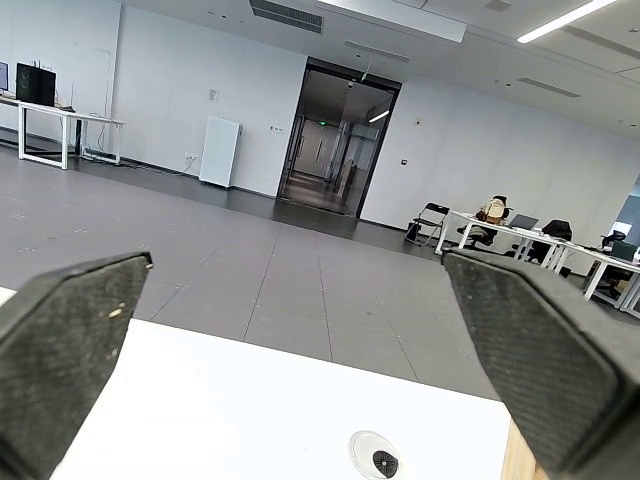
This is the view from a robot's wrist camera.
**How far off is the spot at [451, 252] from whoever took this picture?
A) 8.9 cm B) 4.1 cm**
A

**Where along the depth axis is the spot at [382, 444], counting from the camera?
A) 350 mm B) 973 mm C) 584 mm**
A

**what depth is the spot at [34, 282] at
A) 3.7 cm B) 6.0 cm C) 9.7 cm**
B

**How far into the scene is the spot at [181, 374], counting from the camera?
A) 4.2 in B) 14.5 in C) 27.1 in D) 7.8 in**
B

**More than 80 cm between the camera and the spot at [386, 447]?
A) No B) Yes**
A

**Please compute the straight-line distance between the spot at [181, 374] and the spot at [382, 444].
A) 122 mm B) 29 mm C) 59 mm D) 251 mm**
D

